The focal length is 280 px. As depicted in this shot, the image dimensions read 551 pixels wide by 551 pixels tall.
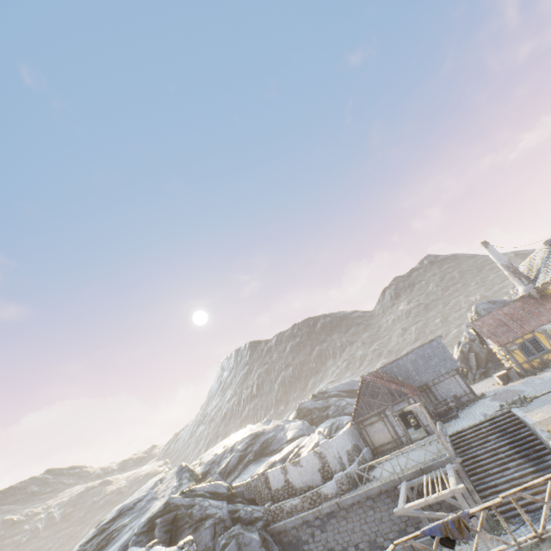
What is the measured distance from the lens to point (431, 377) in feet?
86.4

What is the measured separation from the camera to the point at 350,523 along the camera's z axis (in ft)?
57.8

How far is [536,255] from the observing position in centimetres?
2811

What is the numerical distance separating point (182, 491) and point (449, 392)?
24.9m

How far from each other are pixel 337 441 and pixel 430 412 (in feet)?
30.4

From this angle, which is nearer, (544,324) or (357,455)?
(357,455)

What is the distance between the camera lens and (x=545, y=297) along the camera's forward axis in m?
25.7

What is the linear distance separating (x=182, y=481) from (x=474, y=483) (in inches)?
947

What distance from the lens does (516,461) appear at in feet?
52.5

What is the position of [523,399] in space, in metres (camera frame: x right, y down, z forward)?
(16.97, 8.50, 18.83)

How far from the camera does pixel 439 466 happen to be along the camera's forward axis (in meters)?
16.2

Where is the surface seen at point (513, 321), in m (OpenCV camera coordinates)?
(22.24, 4.30, 25.73)

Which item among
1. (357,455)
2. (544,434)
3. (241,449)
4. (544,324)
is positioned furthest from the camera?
(241,449)

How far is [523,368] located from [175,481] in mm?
33258

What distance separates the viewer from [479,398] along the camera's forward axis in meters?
24.5

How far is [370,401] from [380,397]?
974 mm

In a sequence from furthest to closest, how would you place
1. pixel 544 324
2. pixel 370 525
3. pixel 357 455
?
pixel 544 324 > pixel 357 455 > pixel 370 525

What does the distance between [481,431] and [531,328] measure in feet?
40.0

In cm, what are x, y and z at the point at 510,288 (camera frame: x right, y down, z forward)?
(6658, 379, 7819)

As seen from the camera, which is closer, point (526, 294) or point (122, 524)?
point (122, 524)

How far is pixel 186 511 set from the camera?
2016 centimetres

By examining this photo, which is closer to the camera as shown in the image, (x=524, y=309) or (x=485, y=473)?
(x=485, y=473)

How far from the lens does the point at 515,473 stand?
15.6 metres
